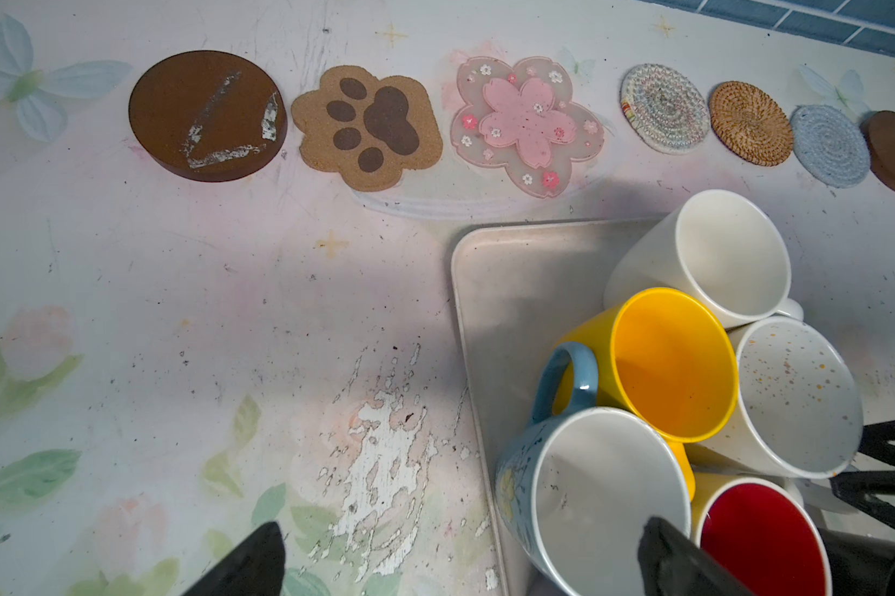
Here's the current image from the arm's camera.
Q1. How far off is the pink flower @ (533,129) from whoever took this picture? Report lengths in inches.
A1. 13.9 inches

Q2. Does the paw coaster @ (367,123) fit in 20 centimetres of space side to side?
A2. yes

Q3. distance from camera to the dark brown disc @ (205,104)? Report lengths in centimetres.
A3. 28.7 centimetres

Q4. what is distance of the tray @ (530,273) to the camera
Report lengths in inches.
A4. 12.3 inches

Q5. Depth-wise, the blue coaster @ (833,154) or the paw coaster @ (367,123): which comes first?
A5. the paw coaster

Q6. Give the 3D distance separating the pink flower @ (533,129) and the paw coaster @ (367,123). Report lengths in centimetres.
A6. 15.7 centimetres

